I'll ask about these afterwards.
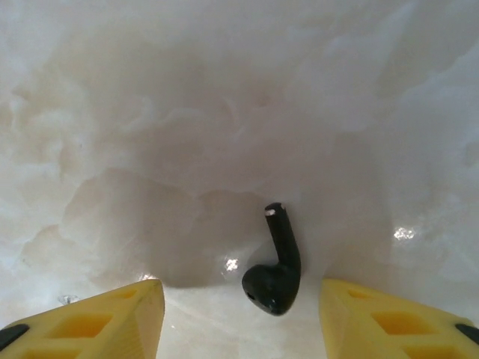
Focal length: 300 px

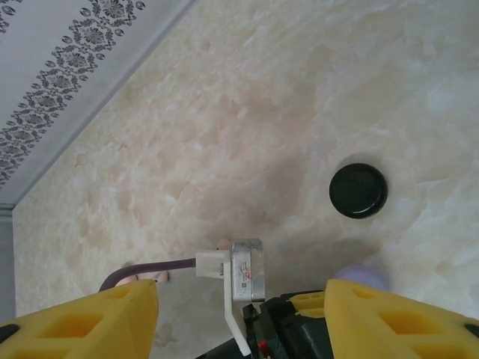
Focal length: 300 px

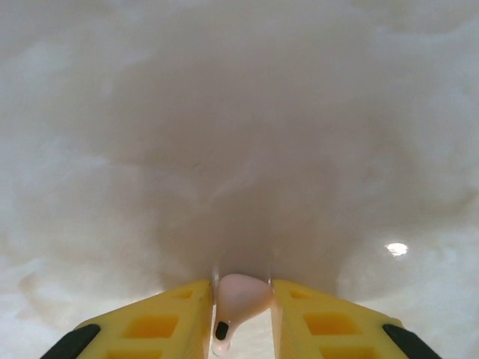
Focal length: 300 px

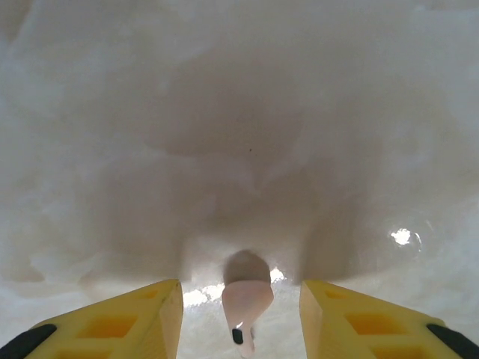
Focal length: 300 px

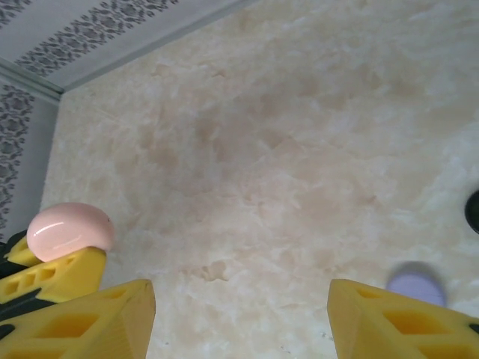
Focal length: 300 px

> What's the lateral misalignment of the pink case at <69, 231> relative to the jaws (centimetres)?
Left 10.2 cm.
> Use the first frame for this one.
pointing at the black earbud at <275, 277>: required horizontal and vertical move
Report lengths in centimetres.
Right 1.0 cm and up 1.1 cm.
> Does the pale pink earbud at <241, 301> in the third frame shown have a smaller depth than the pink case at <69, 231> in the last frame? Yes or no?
Yes.
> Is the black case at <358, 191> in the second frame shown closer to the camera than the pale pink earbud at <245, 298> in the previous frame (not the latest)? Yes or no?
No.
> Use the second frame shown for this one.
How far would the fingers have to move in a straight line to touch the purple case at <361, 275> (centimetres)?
18.4 cm.
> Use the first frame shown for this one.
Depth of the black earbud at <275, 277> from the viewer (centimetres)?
8.5 cm.
